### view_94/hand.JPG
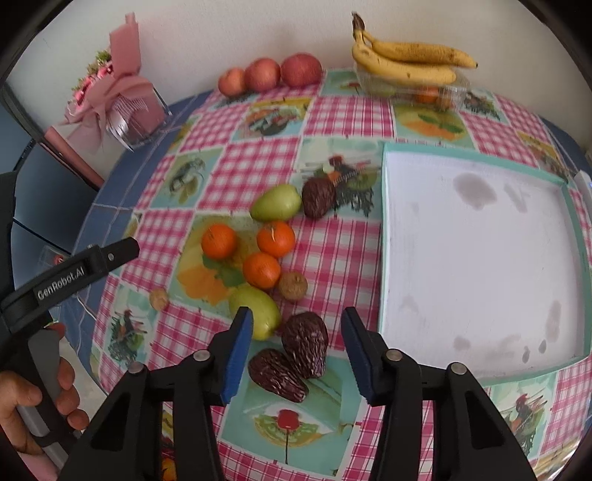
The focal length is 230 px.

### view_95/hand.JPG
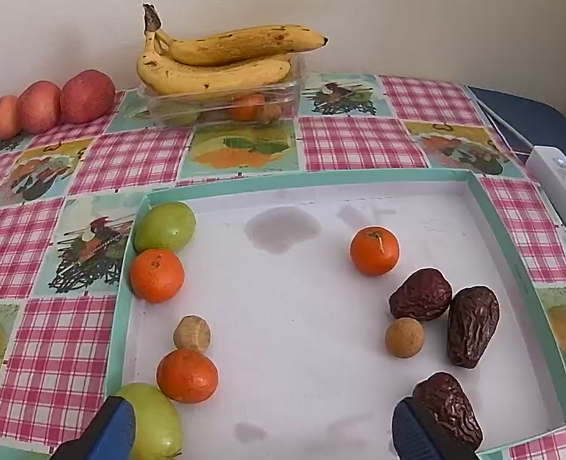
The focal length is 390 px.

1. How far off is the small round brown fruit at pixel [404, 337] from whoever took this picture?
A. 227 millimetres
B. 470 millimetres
A
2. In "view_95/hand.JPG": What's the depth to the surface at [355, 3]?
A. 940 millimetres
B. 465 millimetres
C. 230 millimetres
B
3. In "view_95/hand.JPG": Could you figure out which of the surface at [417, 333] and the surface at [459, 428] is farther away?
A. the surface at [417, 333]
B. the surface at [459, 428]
A
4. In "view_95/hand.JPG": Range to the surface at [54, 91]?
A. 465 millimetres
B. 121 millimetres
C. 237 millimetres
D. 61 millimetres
A
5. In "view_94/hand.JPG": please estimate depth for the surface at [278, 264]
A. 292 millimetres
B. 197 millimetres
B
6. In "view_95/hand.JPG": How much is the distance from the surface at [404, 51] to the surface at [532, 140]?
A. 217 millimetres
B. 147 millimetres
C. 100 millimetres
A
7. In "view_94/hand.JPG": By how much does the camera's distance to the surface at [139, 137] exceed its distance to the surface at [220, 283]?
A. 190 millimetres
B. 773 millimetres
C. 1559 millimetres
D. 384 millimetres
A
